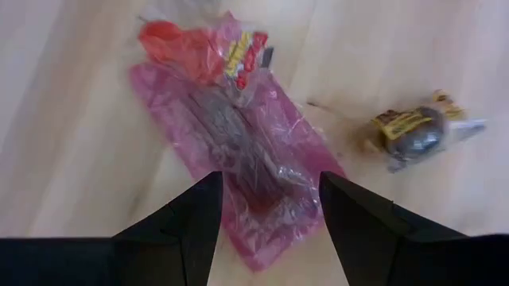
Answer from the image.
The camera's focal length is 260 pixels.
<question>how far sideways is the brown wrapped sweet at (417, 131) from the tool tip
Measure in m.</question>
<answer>With respect to the gripper tips, the lateral displacement of the brown wrapped sweet at (417, 131) is 0.059 meters right.</answer>
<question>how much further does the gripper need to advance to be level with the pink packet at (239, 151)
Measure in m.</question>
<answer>The approach-axis offset between the TCP and the pink packet at (239, 151) is 0.016 meters.</answer>
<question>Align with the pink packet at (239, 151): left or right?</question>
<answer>Relative to the gripper, the pink packet at (239, 151) is on the left.</answer>
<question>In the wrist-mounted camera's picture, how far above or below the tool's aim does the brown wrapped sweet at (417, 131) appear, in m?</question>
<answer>To line the gripper up with the brown wrapped sweet at (417, 131) in its own frame, it must move 0.022 meters up.</answer>
